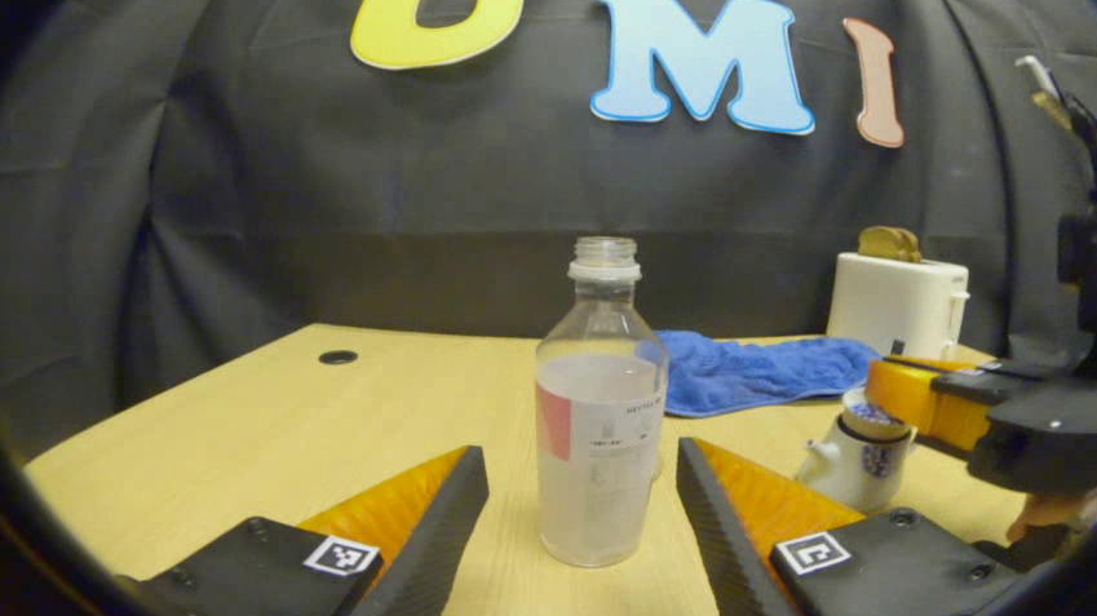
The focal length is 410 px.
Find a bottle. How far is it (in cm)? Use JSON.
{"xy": [600, 355], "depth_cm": 15.9}
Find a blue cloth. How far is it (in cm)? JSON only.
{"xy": [726, 375], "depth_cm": 44.7}
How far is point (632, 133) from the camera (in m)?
0.624
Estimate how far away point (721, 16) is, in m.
0.587
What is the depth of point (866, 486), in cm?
19.0
